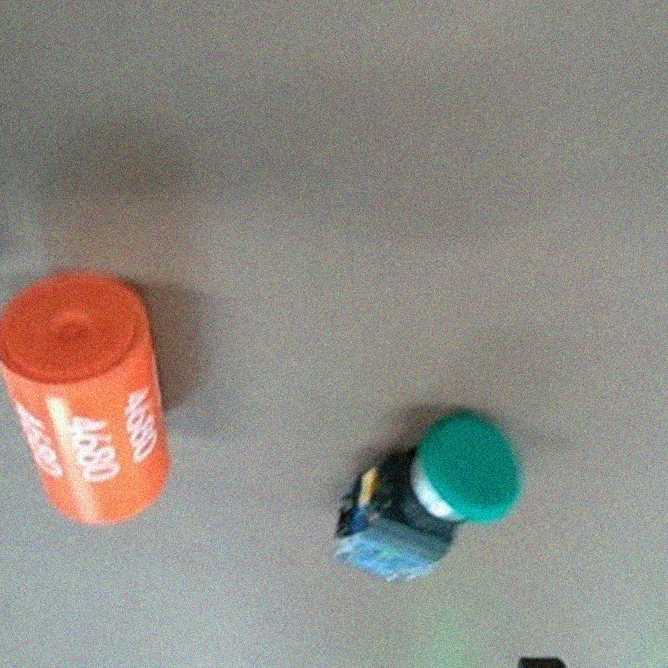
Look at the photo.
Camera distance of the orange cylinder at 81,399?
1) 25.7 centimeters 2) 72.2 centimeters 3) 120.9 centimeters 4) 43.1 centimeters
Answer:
1
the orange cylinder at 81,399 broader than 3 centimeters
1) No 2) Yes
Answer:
2
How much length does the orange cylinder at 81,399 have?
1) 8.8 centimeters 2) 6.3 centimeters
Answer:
1
